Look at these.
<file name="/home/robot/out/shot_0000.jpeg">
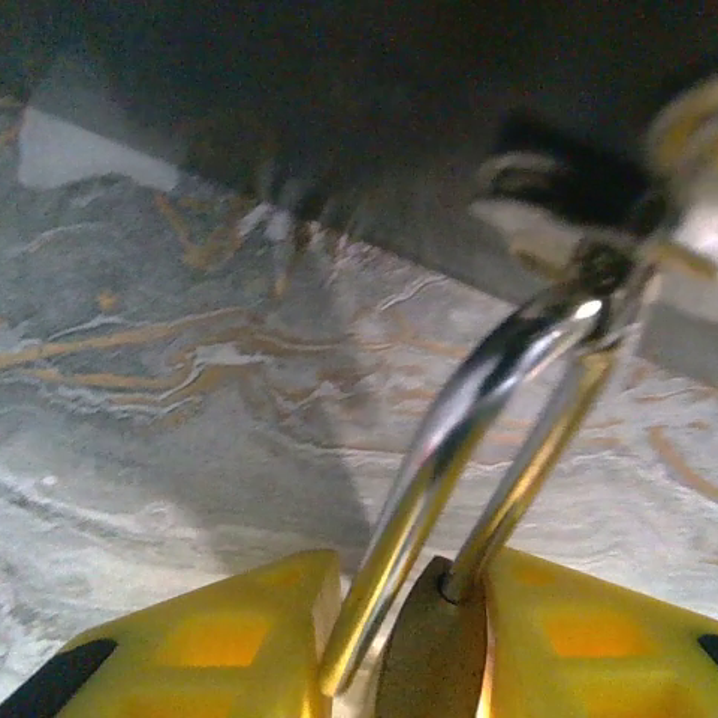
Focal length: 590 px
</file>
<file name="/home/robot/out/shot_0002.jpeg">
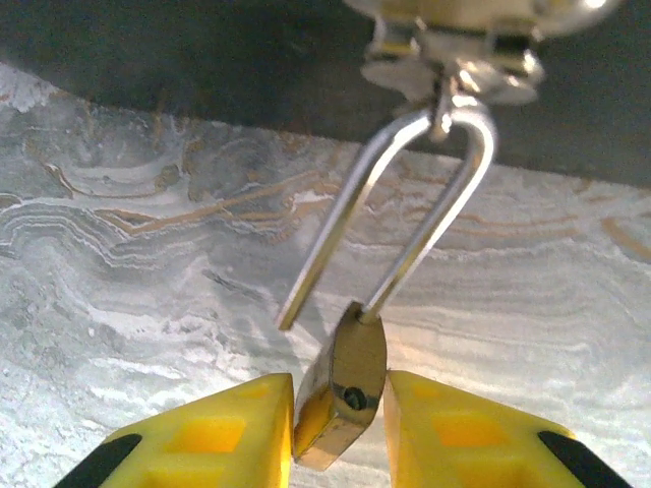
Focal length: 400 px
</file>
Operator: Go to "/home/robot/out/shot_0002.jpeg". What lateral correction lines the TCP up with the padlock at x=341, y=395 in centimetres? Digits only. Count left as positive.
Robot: -0.1
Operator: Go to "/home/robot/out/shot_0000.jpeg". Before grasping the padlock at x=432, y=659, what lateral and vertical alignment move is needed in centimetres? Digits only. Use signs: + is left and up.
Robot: [-0.4, -0.2]
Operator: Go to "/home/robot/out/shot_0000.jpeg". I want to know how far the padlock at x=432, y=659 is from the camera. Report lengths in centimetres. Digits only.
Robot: 8.3
